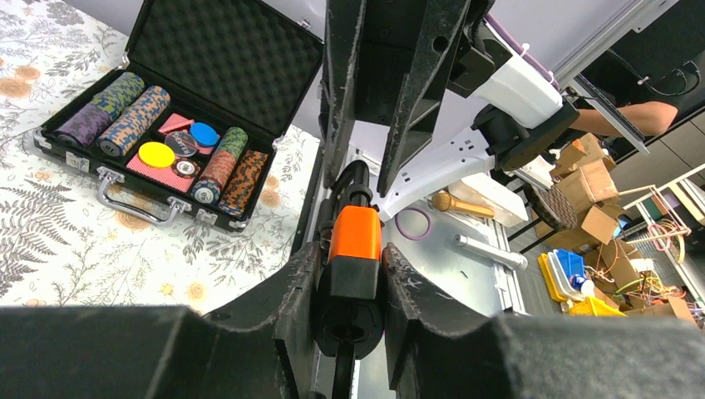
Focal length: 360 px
Operator: Which has more distance from the camera: pixel (134, 91) or pixel (586, 249)?
Robot: Seen from the camera, of pixel (586, 249) and pixel (134, 91) the further one is pixel (586, 249).
Operator: Is pixel (199, 174) nearer the camera than pixel (430, 101), or is it the reverse?
Robot: Between pixel (199, 174) and pixel (430, 101), the one closer to the camera is pixel (430, 101).
Operator: I need to know which is nearer the camera, pixel (115, 91) or pixel (17, 164).
Robot: In this photo, of pixel (115, 91) and pixel (17, 164), the one closer to the camera is pixel (17, 164).
Operator: Taking 4.6cm as the threshold, is pixel (358, 288) beyond it from the camera?
Robot: Yes
Operator: Give me the direct distance from pixel (134, 91) to pixel (17, 164). Roughly is fine.
Robot: Between pixel (134, 91) and pixel (17, 164), the distance is 19cm.
